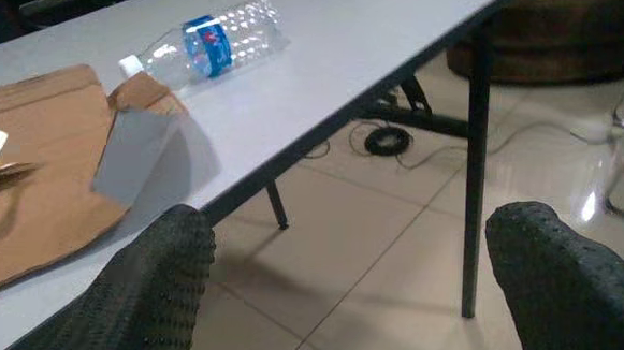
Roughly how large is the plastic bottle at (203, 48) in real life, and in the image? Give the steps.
Physical size: about 15.5 cm
Endpoints: (126, 74), (278, 23)
Apparent size = sqrt((278 - 126)^2 + (74 - 23)^2) = 160 px
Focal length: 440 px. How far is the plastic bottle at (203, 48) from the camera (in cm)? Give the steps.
Depth = focal length * physical size / apparent size = 440 * 15.5 / 160 = 42.6 cm
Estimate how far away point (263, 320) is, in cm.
105.1
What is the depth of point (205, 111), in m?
0.353
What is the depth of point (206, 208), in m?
0.250
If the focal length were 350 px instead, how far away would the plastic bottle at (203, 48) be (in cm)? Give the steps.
Depth = focal length * physical size / apparent size = 350 * 15.5 / 160 = 33.9 cm
